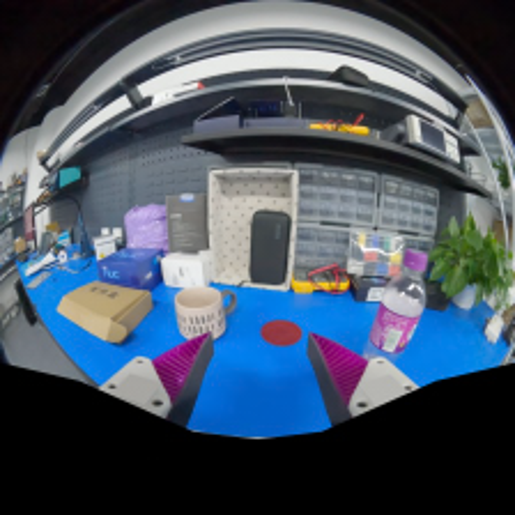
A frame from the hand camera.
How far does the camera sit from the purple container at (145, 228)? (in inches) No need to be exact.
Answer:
25 in
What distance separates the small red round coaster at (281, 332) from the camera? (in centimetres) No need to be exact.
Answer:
41 cm
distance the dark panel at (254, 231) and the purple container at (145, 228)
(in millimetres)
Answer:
397 mm
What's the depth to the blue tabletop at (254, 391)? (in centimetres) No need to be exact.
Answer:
26 cm
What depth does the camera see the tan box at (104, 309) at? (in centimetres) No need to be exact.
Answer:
32 cm
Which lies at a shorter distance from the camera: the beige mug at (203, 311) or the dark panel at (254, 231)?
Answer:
the beige mug
